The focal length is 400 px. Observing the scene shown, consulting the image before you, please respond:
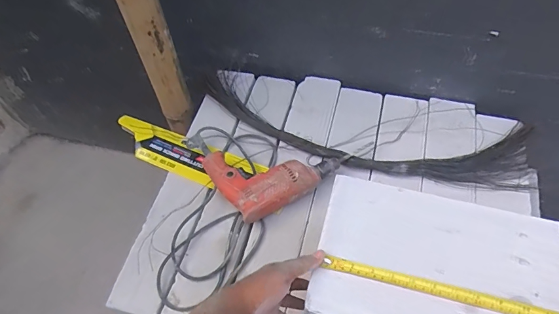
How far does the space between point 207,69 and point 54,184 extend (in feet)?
3.340

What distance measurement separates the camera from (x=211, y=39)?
35.08 inches

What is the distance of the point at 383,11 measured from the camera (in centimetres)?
77.0

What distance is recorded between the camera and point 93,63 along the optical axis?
3.576 feet

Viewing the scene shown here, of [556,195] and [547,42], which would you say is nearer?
[547,42]

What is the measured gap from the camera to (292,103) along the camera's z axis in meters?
0.900

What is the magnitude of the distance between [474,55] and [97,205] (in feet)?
4.620

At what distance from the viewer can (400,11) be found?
0.765 m

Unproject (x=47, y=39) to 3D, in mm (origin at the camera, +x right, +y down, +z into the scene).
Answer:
(-612, -310, 1045)

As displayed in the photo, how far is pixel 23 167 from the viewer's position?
1.563 metres

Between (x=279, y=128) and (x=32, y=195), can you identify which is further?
(x=32, y=195)

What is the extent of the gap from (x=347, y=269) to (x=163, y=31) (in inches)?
21.95

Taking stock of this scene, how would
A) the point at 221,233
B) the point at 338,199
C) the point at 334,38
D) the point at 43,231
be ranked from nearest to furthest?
the point at 338,199, the point at 221,233, the point at 334,38, the point at 43,231

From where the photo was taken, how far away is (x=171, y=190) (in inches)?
31.53

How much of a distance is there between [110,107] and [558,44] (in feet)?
3.836

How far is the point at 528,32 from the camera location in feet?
2.429

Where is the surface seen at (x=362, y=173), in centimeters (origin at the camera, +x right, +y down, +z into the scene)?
(16.4, 3.1, 77.8)

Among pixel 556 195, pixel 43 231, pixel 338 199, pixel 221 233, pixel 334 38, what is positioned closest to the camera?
pixel 338 199

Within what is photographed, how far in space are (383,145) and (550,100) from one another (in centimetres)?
36.4

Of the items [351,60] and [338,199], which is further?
[351,60]

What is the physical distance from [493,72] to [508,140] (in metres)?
0.142

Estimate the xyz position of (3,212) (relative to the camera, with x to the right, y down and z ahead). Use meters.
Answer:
(-1.050, 0.213, 1.507)

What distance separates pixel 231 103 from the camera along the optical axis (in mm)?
890
